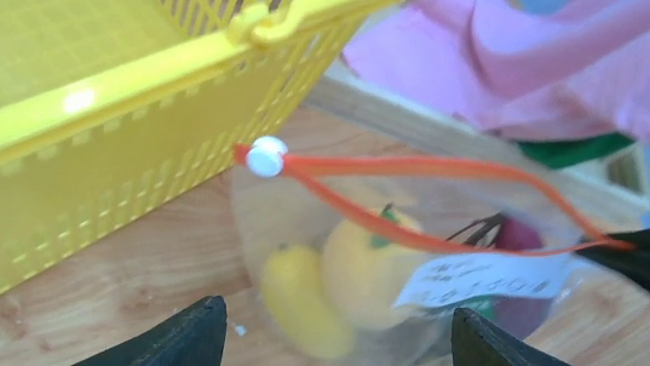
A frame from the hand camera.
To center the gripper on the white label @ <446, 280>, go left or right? right
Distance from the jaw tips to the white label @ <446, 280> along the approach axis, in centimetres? 8.3
